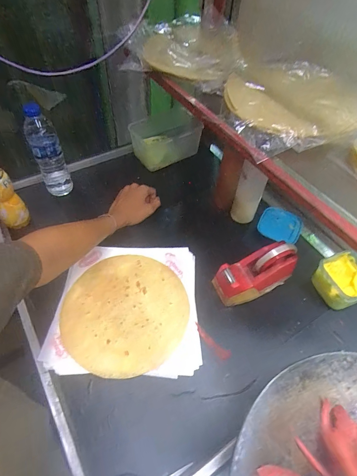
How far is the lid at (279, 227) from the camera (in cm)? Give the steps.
Edges: (259, 217), (300, 233)
Physical span ≈ 11.2 cm
Apparent span = sqrt((300 - 259)^2 + (233 - 217)^2) = 44 px
Focal length ≈ 280 px
Distance = focal length * physical span / apparent span = 280 * 11.2 / 44 = 71.3 cm
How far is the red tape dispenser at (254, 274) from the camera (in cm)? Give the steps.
Edges: (215, 290), (297, 254)
Physical span ≈ 18.1 cm
Apparent span = sqrt((297 - 215)^2 + (290 - 254)^2) = 90 px
Distance = focal length * physical span / apparent span = 280 * 18.1 / 90 = 56.3 cm
